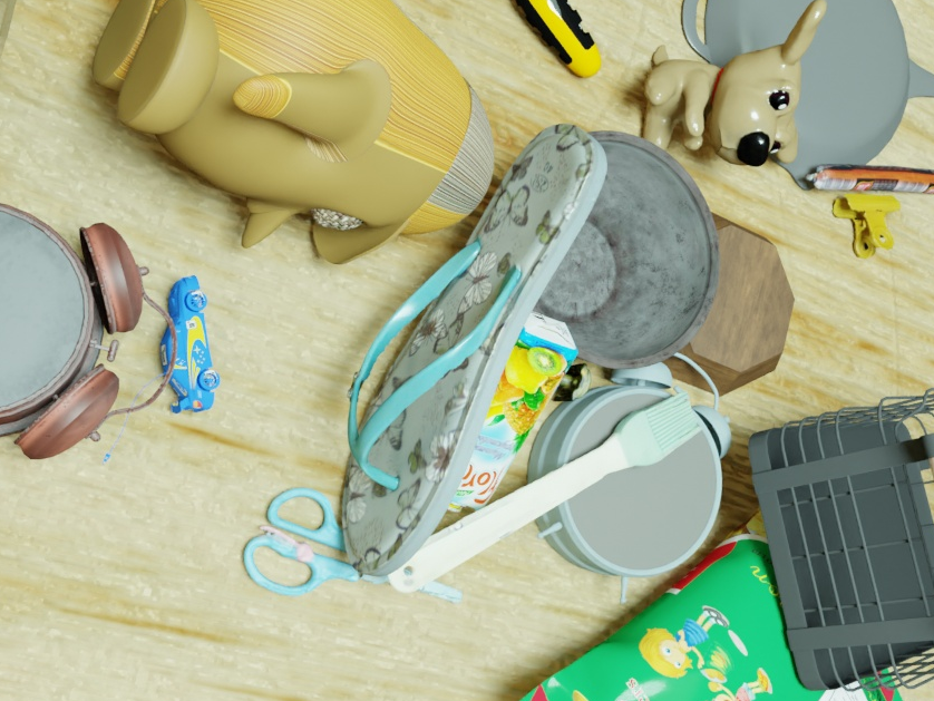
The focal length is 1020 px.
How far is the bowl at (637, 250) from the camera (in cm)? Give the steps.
Edges: (670, 155), (603, 367)
Physical size across the line of sight ≈ 14.0 cm
Apparent size = √((670 - 603)² + (367 - 155)²) = 222 px
Distance = focal length · physical size / apparent size = 1020 · 14.0 / 222 = 64.3 cm
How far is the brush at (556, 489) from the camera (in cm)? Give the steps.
Edges: (388, 576), (693, 411)
Physical size across the line of sight ≈ 20.4 cm
Apparent size = √((693 - 388)² + (576 - 411)²) = 347 px
Distance = focal length · physical size / apparent size = 1020 · 20.4 / 347 = 60.0 cm
